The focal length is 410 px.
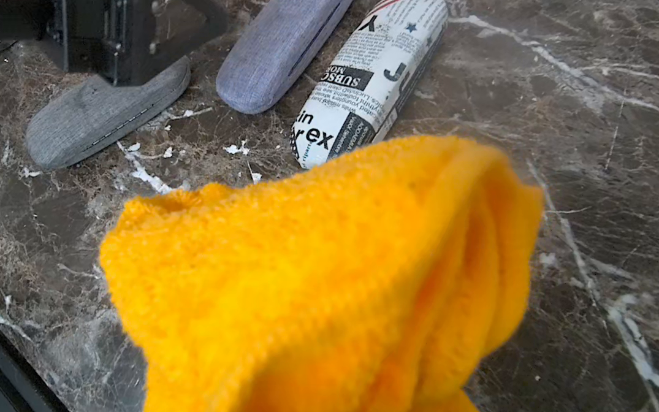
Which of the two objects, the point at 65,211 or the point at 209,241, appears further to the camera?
the point at 65,211

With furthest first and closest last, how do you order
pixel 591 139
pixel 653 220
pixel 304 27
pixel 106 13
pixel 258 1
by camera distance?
pixel 258 1
pixel 304 27
pixel 591 139
pixel 653 220
pixel 106 13

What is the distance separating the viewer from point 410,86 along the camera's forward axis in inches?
12.01

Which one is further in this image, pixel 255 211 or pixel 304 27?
pixel 304 27

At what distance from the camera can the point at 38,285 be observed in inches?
13.29

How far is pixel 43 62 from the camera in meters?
0.441

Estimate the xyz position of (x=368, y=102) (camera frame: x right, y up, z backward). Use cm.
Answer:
(2.6, 6.7, -28.3)

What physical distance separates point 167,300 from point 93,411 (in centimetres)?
27.9

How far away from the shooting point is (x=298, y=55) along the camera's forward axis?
12.81 inches

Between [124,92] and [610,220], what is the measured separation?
1.222ft

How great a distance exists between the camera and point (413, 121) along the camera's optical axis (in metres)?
0.312

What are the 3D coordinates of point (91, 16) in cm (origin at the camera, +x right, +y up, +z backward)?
(-12.8, 9.5, -20.6)

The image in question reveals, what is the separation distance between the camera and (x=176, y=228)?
0.294 feet

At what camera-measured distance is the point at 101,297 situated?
1.048 ft

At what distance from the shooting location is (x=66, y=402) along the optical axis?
0.296 m

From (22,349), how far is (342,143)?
11.80 inches

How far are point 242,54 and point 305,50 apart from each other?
5.2cm
